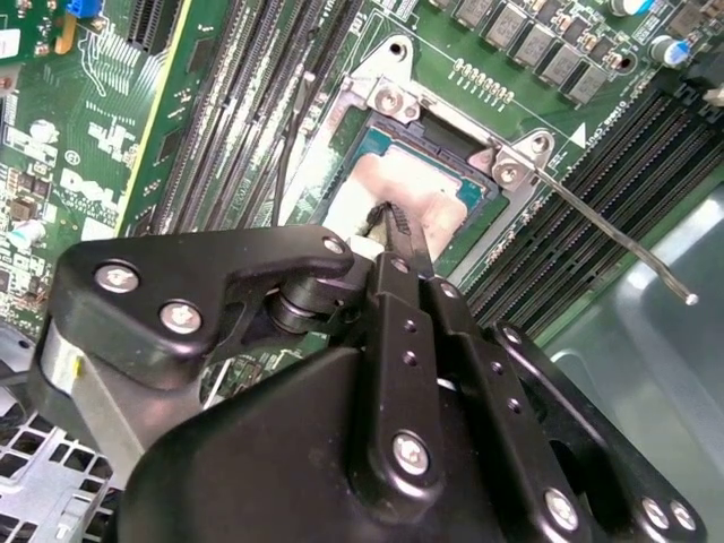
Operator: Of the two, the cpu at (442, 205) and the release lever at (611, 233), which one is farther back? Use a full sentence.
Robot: Seen from the camera, of the cpu at (442, 205) and the release lever at (611, 233) the further one is the cpu.
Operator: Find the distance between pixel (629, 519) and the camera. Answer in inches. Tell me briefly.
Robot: From the lens, pixel (629, 519) is about 3 in away.
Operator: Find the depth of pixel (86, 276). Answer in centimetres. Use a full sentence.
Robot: From the viewpoint of this photo, pixel (86, 276) is 7 cm away.
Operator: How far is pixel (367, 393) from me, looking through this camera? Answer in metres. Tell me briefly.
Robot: From the lens, pixel (367, 393) is about 0.08 m away.
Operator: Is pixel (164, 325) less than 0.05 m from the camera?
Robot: no
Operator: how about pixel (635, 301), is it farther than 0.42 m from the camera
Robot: no
